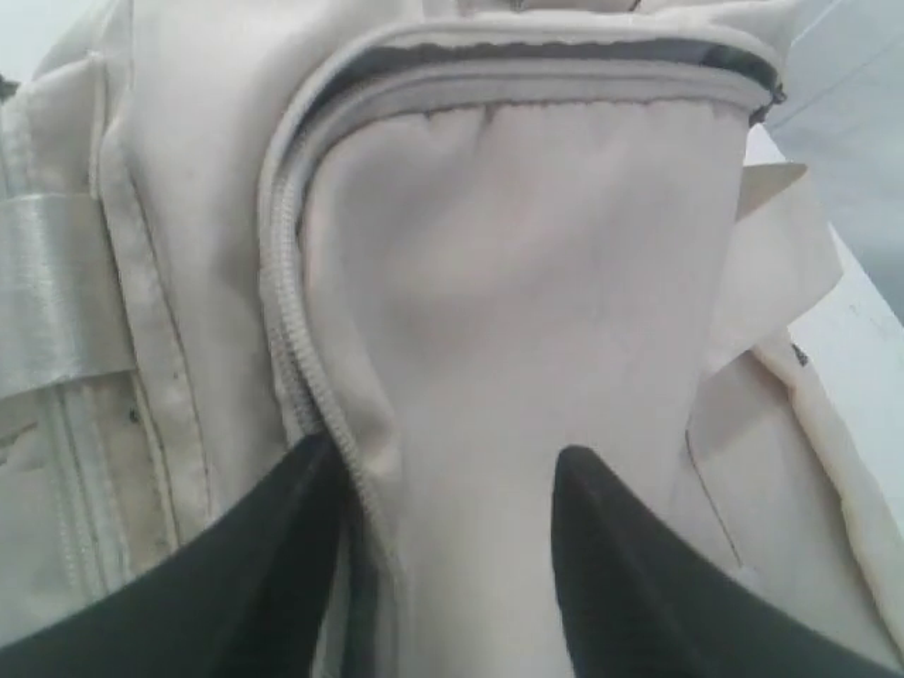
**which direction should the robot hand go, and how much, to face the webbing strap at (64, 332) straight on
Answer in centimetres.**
Left 7.2 centimetres, then up 2.1 centimetres.

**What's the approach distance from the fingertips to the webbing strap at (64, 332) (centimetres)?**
~2.2 centimetres.

